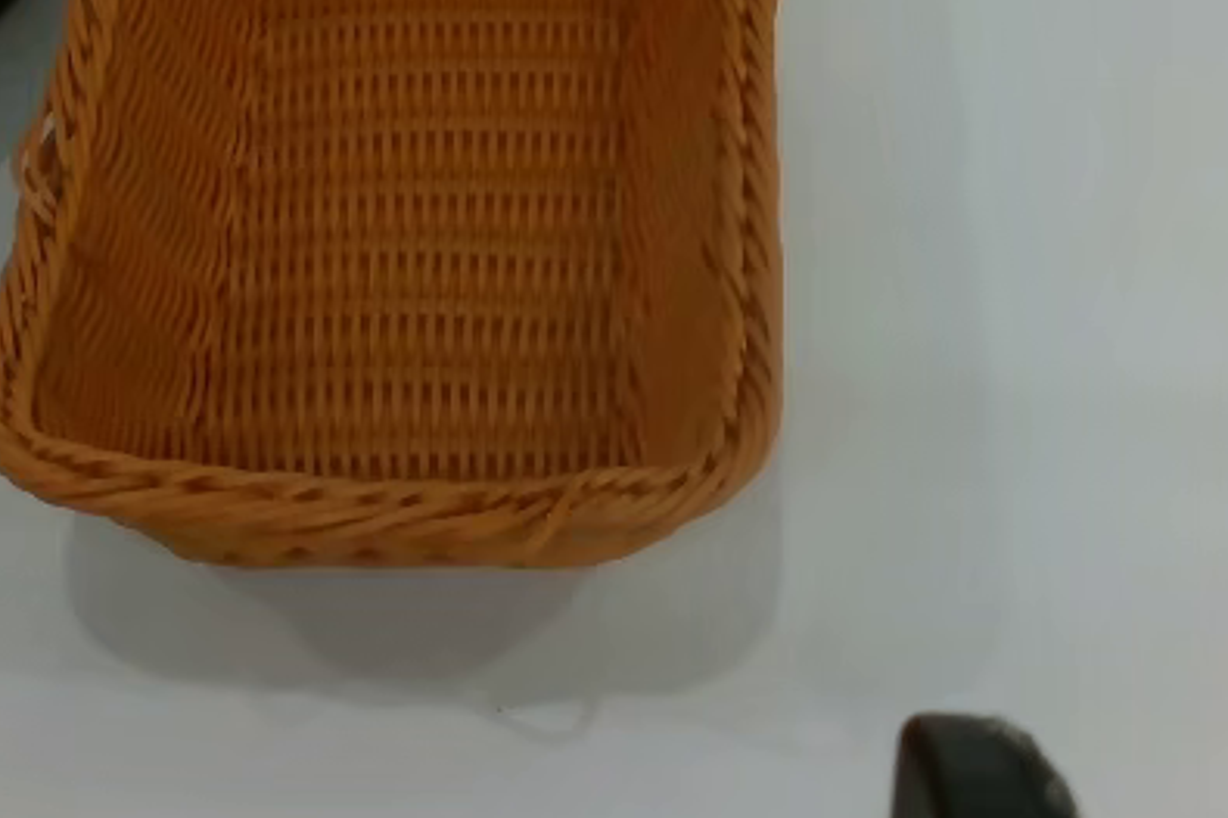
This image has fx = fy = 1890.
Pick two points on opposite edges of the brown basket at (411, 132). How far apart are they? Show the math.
Real size ≈ 19.1 cm
Edge pixels: (44, 103), (775, 110)
Size in pixels = √((775 - 44)² + (110 - 103)²) = 731 px
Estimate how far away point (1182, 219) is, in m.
0.562
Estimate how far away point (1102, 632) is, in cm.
49.6
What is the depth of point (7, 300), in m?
0.459
